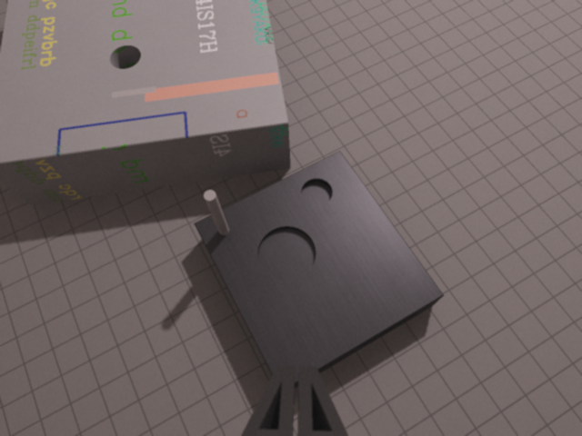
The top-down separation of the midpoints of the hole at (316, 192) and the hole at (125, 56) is 13.1 centimeters.
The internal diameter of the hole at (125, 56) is 1.8 centimeters.
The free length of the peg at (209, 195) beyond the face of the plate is 4.0 centimeters.
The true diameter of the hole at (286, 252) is 3.0 centimeters.
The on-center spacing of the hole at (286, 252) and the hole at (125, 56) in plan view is 14.3 centimeters.
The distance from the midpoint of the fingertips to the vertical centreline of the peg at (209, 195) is 9.3 centimeters.
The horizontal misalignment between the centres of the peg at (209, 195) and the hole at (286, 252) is 3.5 centimeters.
